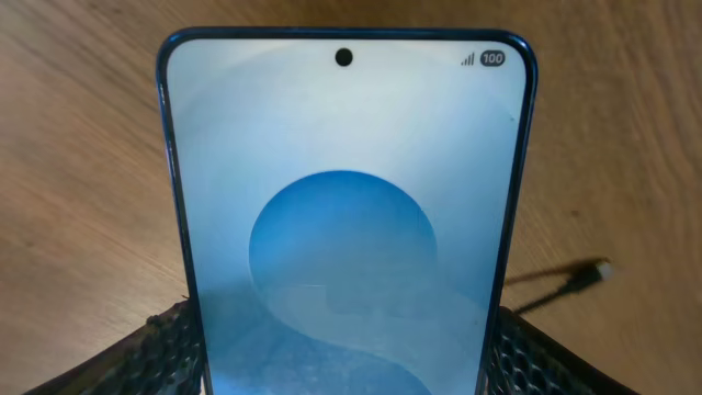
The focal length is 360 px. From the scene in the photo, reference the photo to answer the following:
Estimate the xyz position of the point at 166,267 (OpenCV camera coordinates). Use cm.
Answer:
(-10.3, 3.8, 19.7)

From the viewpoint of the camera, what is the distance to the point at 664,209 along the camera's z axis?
0.626 ft

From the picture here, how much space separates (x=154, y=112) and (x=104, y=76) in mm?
21

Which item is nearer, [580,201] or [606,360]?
[580,201]

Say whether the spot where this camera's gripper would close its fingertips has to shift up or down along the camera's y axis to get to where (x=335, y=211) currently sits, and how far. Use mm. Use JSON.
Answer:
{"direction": "up", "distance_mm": 31}

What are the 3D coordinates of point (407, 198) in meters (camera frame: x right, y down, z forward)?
(0.012, 0.000, 0.076)

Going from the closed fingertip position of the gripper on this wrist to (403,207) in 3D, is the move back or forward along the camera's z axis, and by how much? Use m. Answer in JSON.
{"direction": "back", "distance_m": 0.019}

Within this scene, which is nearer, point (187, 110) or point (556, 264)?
point (187, 110)

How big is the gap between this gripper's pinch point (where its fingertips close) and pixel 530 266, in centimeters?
15.8

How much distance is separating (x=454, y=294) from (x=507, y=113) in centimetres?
4.2

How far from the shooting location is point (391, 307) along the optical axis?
84 mm

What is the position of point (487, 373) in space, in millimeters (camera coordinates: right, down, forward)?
(35, 45, 90)

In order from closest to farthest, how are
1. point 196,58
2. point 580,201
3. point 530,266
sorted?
point 196,58
point 580,201
point 530,266

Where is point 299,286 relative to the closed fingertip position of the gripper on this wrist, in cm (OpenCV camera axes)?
(-1.1, -1.3, -1.3)

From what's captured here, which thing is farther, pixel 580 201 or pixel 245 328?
pixel 580 201

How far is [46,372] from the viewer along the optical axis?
250 mm

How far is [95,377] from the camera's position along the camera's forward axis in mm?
57

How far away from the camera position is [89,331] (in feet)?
0.74

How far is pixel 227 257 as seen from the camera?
3.18 inches

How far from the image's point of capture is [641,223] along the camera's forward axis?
196 millimetres

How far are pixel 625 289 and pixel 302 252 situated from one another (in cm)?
24.6

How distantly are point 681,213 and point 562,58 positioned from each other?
12.7 centimetres

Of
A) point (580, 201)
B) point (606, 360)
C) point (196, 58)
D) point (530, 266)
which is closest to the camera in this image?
point (196, 58)

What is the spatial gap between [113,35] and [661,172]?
0.25m

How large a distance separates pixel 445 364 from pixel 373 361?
0.02 metres

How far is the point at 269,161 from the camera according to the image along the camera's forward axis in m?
0.07

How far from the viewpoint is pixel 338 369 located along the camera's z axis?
8.9 cm
